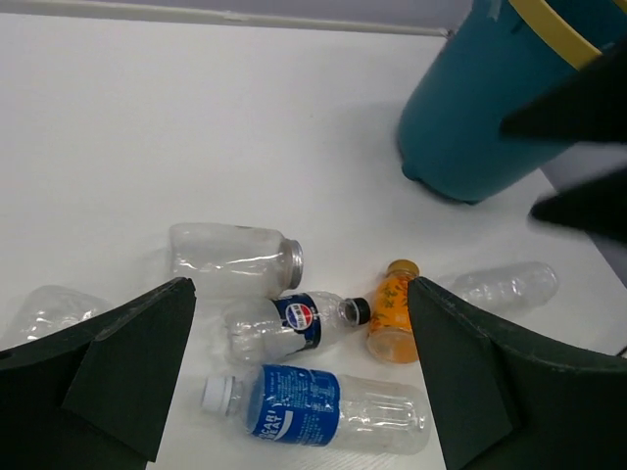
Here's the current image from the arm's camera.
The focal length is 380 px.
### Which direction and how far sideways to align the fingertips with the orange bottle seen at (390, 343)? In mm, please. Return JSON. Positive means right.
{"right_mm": 83}

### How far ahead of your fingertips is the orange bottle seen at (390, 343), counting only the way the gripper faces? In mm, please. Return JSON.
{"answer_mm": 85}

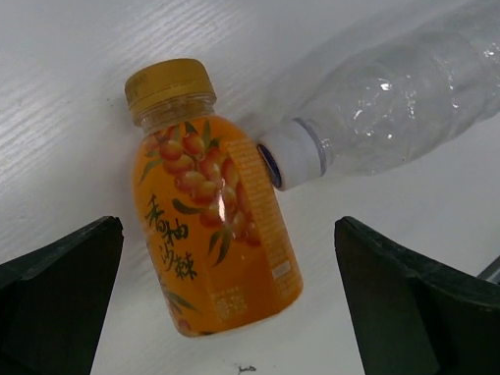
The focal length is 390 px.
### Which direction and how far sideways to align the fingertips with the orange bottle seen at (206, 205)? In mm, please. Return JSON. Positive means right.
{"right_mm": -8}

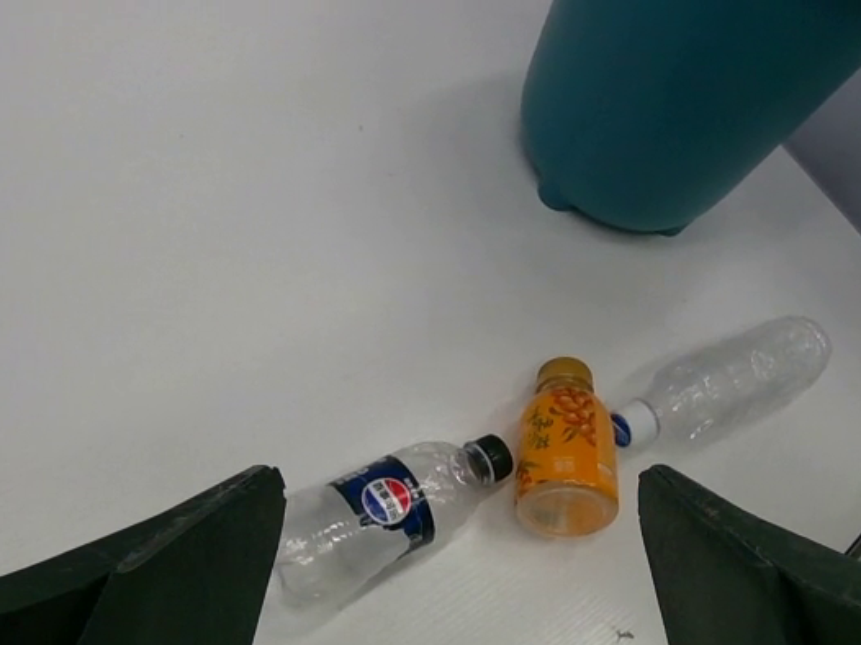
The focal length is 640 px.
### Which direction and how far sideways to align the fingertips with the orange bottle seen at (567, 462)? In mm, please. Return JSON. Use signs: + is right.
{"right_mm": 54}

